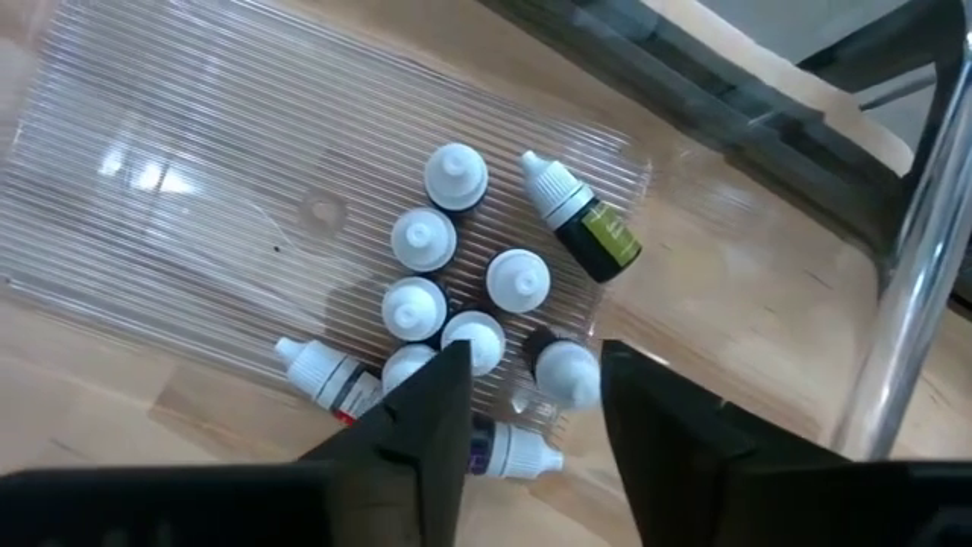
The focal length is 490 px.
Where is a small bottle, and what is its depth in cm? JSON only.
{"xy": [582, 219], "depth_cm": 14.3}
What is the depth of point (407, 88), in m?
0.17
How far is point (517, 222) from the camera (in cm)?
17.1
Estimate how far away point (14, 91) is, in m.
0.16
